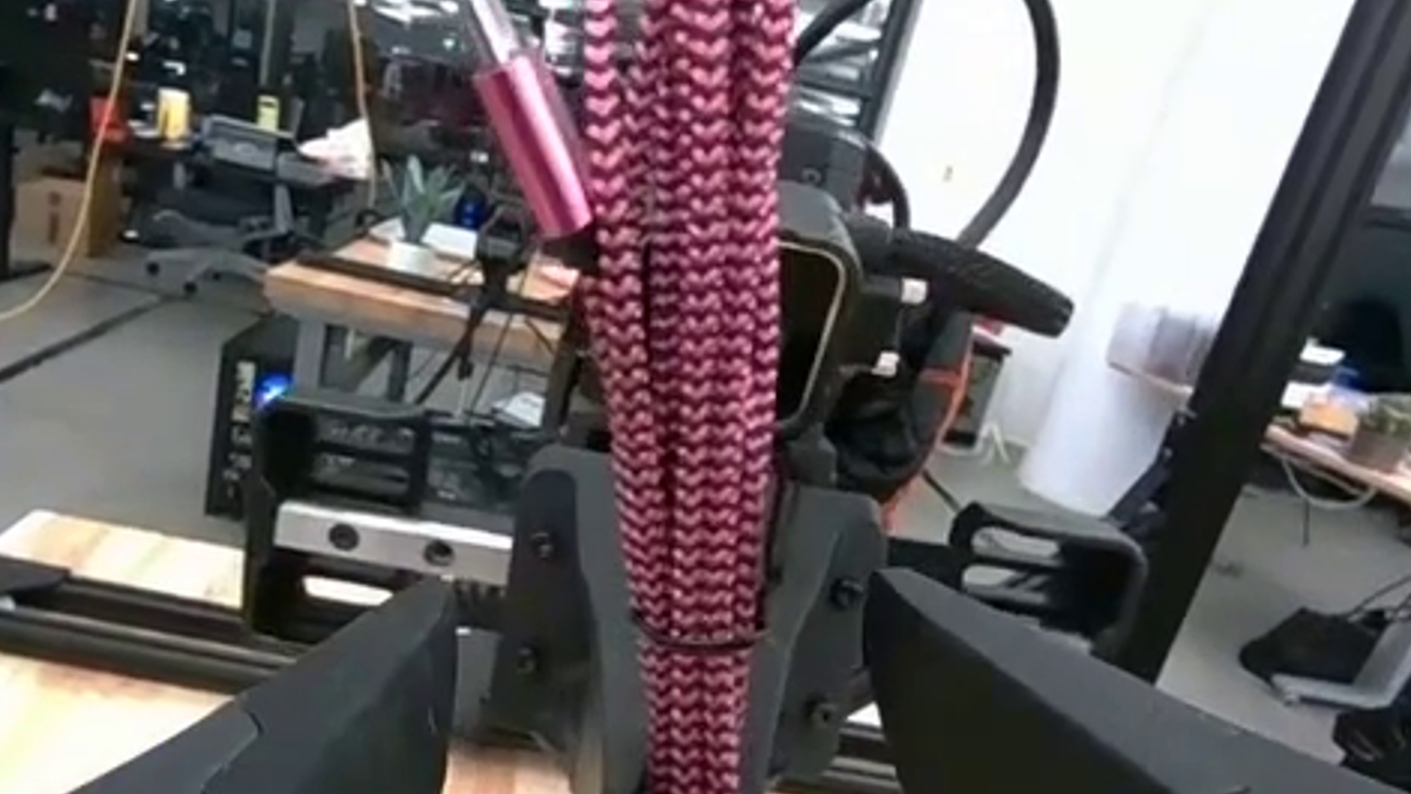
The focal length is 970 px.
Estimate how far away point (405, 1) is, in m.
4.03
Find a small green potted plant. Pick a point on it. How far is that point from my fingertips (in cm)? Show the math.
Where the fingertips would meet: pixel (659, 616), depth: about 11.0 cm
Small green potted plant: pixel (1388, 432), depth: about 293.0 cm
Ahead = object depth - fingertip depth = 293.0 - 11.0 = 282.0 cm
Right of the fingertips: about 249.2 cm
Down from the fingertips: about -6.2 cm
Total distance = sqrt(ahead^2 + right^2 + down^2) = sqrt(282.0^2 + 249.2^2 + (-6.2)^2) = 376.4 cm
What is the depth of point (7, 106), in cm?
381.1
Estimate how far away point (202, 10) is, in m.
3.94
